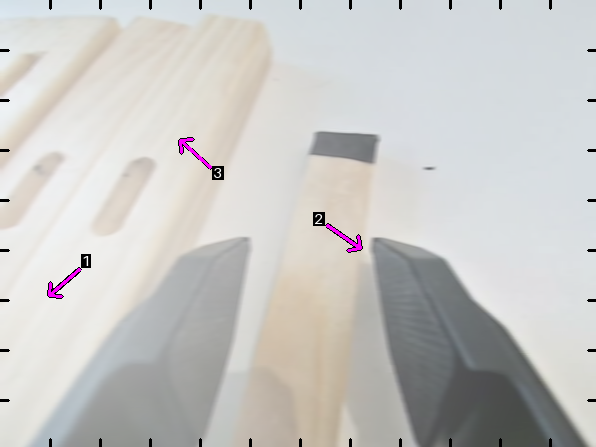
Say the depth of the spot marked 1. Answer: ~3.2 inches
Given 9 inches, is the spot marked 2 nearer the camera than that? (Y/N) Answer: Y
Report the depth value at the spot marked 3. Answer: ~4.1 inches
